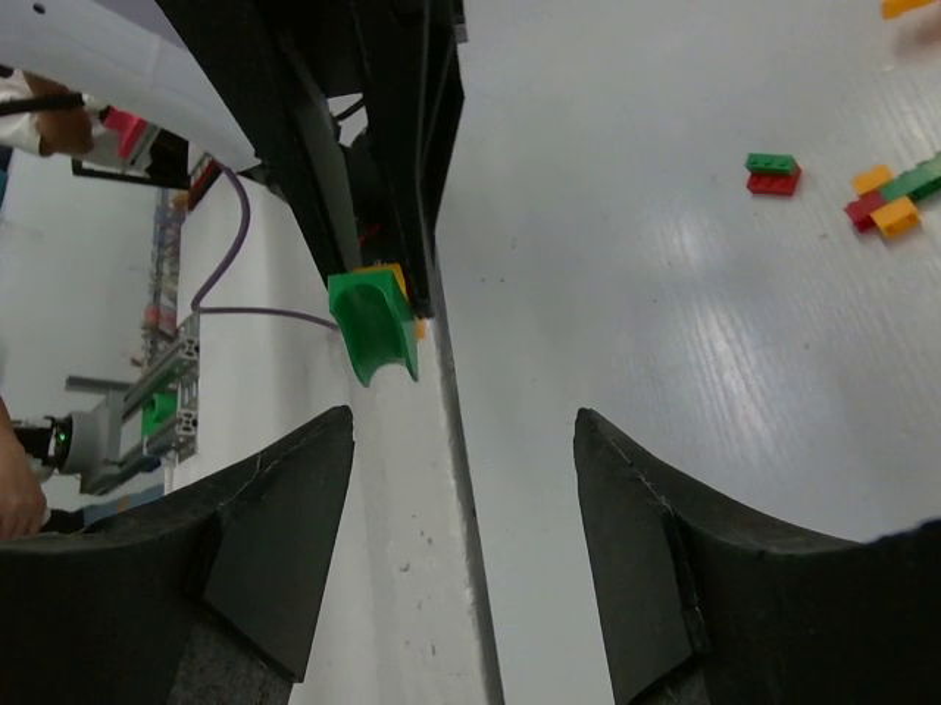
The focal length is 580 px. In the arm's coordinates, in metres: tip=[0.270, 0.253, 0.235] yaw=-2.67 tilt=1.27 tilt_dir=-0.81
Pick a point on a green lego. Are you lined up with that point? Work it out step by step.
Green lego: at (371, 309)
Spot straight below the gripper: (758, 469)
Offset right in the picture ≈ -0.007 m
Offset up in the picture ≈ 0.025 m
Picture right, in the arm's axes = (cos(yaw), sin(yaw)) = (cos(-2.67), sin(-2.67)) = (-0.891, -0.454)
Picture up, in the arm's axes = (-sin(yaw), cos(yaw)) = (0.454, -0.891)
Move = offset right * picture right + offset up * picture up = -0.007 * (-0.891, -0.454) + 0.025 * (0.454, -0.891) = (0.018, -0.019) m
Goal = tip + move = (0.270, 0.253) + (0.018, -0.019) = (0.288, 0.234) m
Length of the move = sqrt(0.018^2 + (-0.019)^2) = 0.026 m
Lined up (within 0.02 m)? 0.026 >= 0.02, so no
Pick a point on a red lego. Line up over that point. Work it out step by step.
Red lego: at (762, 184)
Spot straight below the gripper: (758, 469)
Offset right in the picture ≈ 0.026 m
Offset up in the picture ≈ 0.156 m
Picture right, in the arm's axes = (cos(yaw), sin(yaw)) = (cos(-2.67), sin(-2.67)) = (-0.891, -0.454)
Picture up, in the arm's axes = (-sin(yaw), cos(yaw)) = (0.454, -0.891)
Move = offset right * picture right + offset up * picture up = 0.026 * (-0.891, -0.454) + 0.156 * (0.454, -0.891) = (0.048, -0.151) m
Goal = tip + move = (0.270, 0.253) + (0.048, -0.151) = (0.318, 0.102) m
Length of the move = sqrt(0.048^2 + (-0.151)^2) = 0.158 m
Lined up already (within 0.02 m)? 0.158 >= 0.02, so no
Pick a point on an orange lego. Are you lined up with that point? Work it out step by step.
Orange lego: at (897, 216)
Spot straight below the gripper: (758, 469)
Offset right in the picture ≈ 0.084 m
Offset up in the picture ≈ 0.111 m
Picture right, in the arm's axes = (cos(yaw), sin(yaw)) = (cos(-2.67), sin(-2.67)) = (-0.891, -0.454)
Picture up, in the arm's axes = (-sin(yaw), cos(yaw)) = (0.454, -0.891)
Move = offset right * picture right + offset up * picture up = 0.084 * (-0.891, -0.454) + 0.111 * (0.454, -0.891) = (-0.024, -0.137) m
Goal = tip + move = (0.270, 0.253) + (-0.024, -0.137) = (0.246, 0.116) m
Length of the move = sqrt((-0.024)^2 + (-0.137)^2) = 0.139 m
Lined up (within 0.02 m)? 0.139 >= 0.02, so no
